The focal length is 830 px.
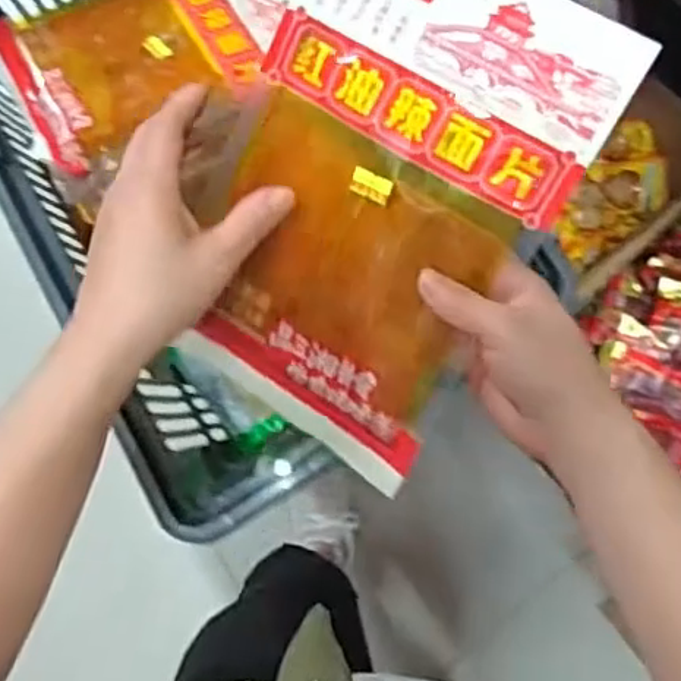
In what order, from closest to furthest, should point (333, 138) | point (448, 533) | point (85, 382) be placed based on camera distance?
point (85, 382) < point (333, 138) < point (448, 533)

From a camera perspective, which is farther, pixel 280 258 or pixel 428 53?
pixel 280 258

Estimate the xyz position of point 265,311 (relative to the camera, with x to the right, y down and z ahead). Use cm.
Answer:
(-4.1, -1.9, 46.5)

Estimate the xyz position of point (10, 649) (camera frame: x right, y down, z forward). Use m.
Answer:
(-0.140, 0.127, 0.390)

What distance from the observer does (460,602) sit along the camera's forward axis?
1.254 meters

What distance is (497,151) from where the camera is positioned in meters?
0.399

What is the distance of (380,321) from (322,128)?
107mm

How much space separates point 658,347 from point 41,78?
0.707m

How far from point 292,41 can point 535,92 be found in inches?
5.11

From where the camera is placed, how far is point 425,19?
394mm

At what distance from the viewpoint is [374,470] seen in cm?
47.4

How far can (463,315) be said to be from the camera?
1.349ft

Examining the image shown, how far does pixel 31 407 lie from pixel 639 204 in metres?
0.902

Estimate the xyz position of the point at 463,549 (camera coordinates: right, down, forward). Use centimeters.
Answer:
(17.6, 28.5, 126.1)

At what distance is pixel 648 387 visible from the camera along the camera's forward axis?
0.948m

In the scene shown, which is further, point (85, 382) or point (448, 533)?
point (448, 533)

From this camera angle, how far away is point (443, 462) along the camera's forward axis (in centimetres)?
126.9

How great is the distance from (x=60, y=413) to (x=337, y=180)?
0.584ft

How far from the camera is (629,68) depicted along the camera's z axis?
0.372m

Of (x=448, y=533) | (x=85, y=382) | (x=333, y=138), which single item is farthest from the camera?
(x=448, y=533)

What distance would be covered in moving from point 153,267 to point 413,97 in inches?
5.98

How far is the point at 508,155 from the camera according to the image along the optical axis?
0.398 m
